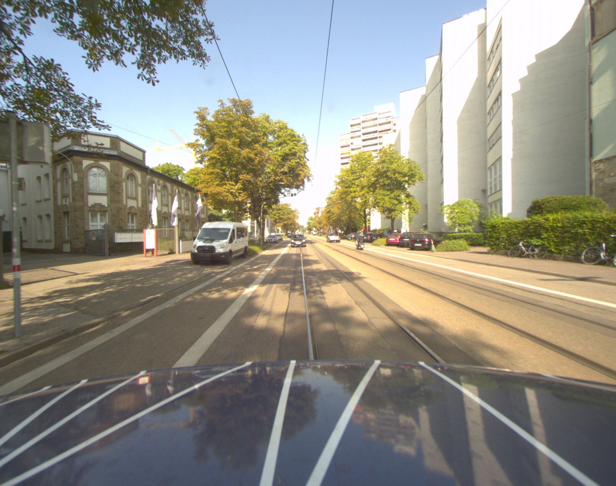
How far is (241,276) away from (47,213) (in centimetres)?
2287

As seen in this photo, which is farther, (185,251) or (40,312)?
(185,251)

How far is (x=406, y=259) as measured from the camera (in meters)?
14.6

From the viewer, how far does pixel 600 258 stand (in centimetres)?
983

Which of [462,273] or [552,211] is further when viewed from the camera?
[552,211]

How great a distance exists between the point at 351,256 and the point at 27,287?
14.7m

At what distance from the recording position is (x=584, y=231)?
10531 millimetres

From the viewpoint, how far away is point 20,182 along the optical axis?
919 inches

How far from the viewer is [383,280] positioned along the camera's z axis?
8381 mm

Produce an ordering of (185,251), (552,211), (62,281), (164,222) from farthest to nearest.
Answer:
(164,222)
(185,251)
(552,211)
(62,281)

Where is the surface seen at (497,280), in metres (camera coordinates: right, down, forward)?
(6.05, 1.21, 8.47)

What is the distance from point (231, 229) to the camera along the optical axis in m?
14.0

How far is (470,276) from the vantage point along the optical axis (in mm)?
9166

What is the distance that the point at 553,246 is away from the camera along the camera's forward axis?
11802 millimetres

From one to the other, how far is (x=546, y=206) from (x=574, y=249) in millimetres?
3165

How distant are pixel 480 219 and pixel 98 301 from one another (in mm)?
30252

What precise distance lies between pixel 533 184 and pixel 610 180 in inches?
272

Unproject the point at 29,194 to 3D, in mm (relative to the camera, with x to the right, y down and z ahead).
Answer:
(-26507, -4624, 21990)

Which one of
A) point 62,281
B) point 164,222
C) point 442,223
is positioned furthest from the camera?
point 442,223

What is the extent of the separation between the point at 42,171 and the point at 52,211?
937 inches

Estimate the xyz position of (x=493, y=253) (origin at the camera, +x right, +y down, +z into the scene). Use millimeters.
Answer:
(10661, 601, 15142)

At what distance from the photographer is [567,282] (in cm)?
852

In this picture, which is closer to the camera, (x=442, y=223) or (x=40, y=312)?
(x=40, y=312)
